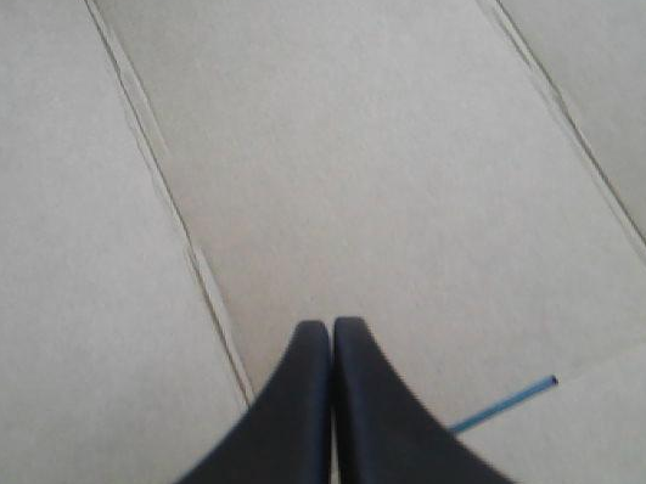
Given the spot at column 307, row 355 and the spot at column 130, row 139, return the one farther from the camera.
the spot at column 130, row 139
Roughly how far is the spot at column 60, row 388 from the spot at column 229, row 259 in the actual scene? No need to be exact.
0.09 m
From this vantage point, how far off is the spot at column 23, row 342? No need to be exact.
0.26 m
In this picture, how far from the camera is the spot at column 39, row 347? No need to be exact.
0.26 m
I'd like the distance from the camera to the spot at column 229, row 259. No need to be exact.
0.26 m
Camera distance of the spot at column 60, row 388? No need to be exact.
0.26 m
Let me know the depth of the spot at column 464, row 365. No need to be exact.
0.25 m
